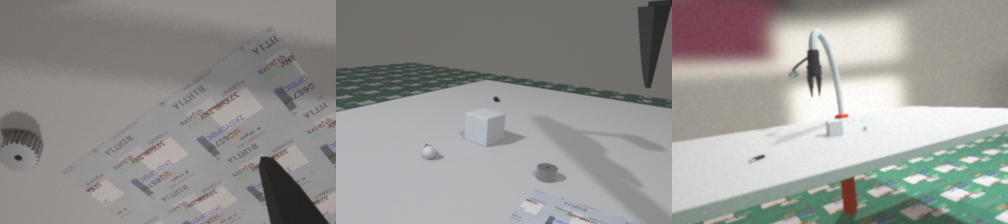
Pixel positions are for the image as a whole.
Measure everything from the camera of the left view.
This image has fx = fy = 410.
hand lateral shift for the gear at <20, 151>:
Left 9.7 cm.
sideways offset of the sheet of paper at <214, 176> from fingertips:
Right 5.7 cm.
tool tip to the sheet of paper at <214, 176> along axis:
13.8 cm.
jaw tips to the gear at <20, 151> forward along the tool axis:
12.3 cm.
